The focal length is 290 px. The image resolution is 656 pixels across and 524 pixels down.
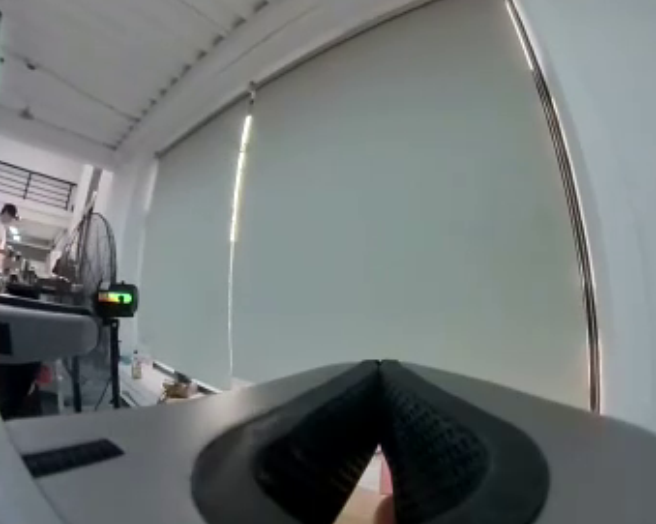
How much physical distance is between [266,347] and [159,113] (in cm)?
249.4

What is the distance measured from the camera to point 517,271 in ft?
2.78

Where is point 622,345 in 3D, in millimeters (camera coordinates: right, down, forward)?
(706, 241, 499)

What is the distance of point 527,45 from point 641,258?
38.48 inches

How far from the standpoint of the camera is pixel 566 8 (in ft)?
1.83

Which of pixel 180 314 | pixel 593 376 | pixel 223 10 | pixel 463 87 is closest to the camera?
pixel 593 376

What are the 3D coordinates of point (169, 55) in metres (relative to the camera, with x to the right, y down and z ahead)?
(-1.404, -1.648, 1.981)

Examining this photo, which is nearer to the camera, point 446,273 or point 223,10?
point 446,273

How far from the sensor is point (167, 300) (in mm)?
2389

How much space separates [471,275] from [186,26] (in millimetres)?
2507

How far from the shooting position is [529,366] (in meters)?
0.80

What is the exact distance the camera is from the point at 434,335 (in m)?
1.01

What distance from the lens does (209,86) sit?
208.1 centimetres

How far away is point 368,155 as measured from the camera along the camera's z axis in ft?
4.14

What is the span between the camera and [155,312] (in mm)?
2542

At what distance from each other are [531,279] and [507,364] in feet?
0.98

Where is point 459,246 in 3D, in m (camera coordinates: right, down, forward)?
(0.471, -0.048, 0.978)

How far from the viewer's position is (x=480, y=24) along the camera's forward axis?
3.106 feet

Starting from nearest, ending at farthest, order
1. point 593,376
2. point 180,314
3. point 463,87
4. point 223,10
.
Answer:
point 593,376 < point 463,87 < point 223,10 < point 180,314

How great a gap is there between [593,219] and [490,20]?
105.1 cm

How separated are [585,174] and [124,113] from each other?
12.983ft

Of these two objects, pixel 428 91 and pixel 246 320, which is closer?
pixel 428 91

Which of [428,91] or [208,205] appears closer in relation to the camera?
[428,91]
